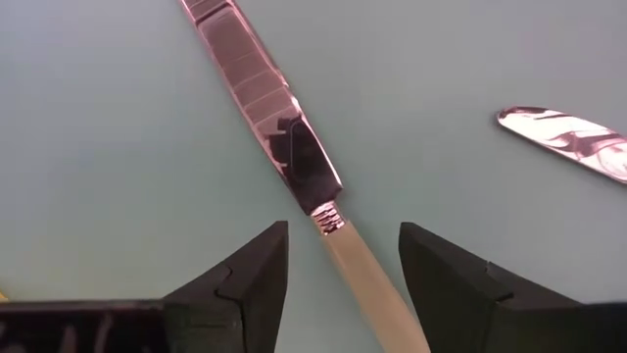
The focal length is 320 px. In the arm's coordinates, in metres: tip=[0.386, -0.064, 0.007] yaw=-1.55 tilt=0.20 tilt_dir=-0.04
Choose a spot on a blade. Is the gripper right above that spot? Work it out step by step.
Blade: at (575, 137)
Where the gripper would land: (344, 230)
Error right in the image ≈ 0.081 m
Error up in the image ≈ 0.033 m
Image right, in the arm's axes = (cos(yaw), sin(yaw)) = (cos(-1.55), sin(-1.55)) = (0.021, -1.000)
Image up, in the arm's axes = (-sin(yaw), cos(yaw)) = (1.000, 0.021)
Move = error right × image right + error up × image up = 0.081 × (0.021, -1.000) + 0.033 × (1.000, 0.021) = (0.035, -0.080) m
Goal = tip + move = (0.386, -0.064) + (0.035, -0.080) = (0.421, -0.144) m
Distance to move = √(0.035² + (-0.080)²) = 0.087 m
Lined up (within 0.02 m)? 0.087 ≥ 0.02, so no
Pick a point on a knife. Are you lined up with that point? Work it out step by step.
Knife: at (266, 102)
Where the gripper would land: (344, 230)
Error right in the image ≈ -0.026 m
Error up in the image ≈ 0.046 m
Image right, in the arm's axes = (cos(yaw), sin(yaw)) = (cos(-1.55), sin(-1.55)) = (0.021, -1.000)
Image up, in the arm's axes = (-sin(yaw), cos(yaw)) = (1.000, 0.021)
Move = error right × image right + error up × image up = -0.026 × (0.021, -1.000) + 0.046 × (1.000, 0.021) = (0.045, 0.027) m
Goal = tip + move = (0.386, -0.064) + (0.045, 0.027) = (0.431, -0.037) m
Distance to move = √(0.045² + 0.027²) = 0.052 m
Lined up (within 0.02 m)? 0.052 ≥ 0.02, so no
